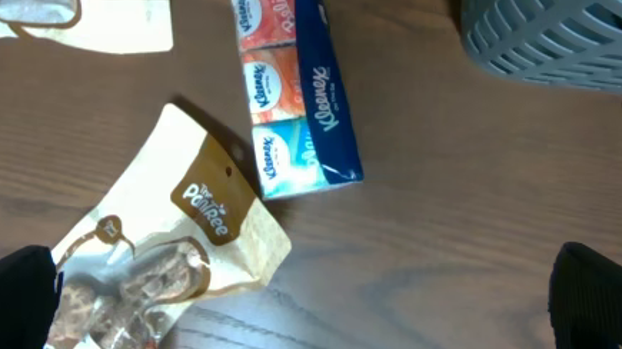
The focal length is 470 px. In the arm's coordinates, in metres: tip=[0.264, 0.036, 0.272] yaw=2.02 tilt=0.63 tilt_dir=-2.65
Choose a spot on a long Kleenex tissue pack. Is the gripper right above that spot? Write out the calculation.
Long Kleenex tissue pack: at (306, 152)
Where the gripper would land: (285, 210)
Gap right in the picture ~ 0.015 m
Gap up in the picture ~ 0.043 m
Picture right, in the arm's axes = (cos(yaw), sin(yaw)) = (cos(2.02), sin(2.02)) = (-0.434, 0.901)
Picture up, in the arm's axes = (-sin(yaw), cos(yaw)) = (-0.901, -0.434)
Move = gap right * picture right + gap up * picture up = 0.015 * (-0.434, 0.901) + 0.043 * (-0.901, -0.434) = (-0.045, -0.005) m
Goal = tip + move = (0.264, 0.036) + (-0.045, -0.005) = (0.219, 0.031) m
Length of the move = sqrt((-0.045)**2 + (-0.005)**2) = 0.045 m
Lined up (within 0.02 m)? 0.045 >= 0.02, so no
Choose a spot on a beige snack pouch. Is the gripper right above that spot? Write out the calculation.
Beige snack pouch: at (179, 243)
Where the gripper would land: (285, 210)
Gap right in the picture ~ -0.078 m
Gap up in the picture ~ -0.023 m
Picture right, in the arm's axes = (cos(yaw), sin(yaw)) = (cos(2.02), sin(2.02)) = (-0.434, 0.901)
Picture up, in the arm's axes = (-sin(yaw), cos(yaw)) = (-0.901, -0.434)
Move = gap right * picture right + gap up * picture up = -0.078 * (-0.434, 0.901) + (-0.023) * (-0.901, -0.434) = (0.055, -0.060) m
Goal = tip + move = (0.264, 0.036) + (0.055, -0.060) = (0.319, -0.024) m
Length of the move = sqrt(0.055**2 + (-0.060)**2) = 0.081 m
Lined up (within 0.02 m)? 0.081 >= 0.02, so no
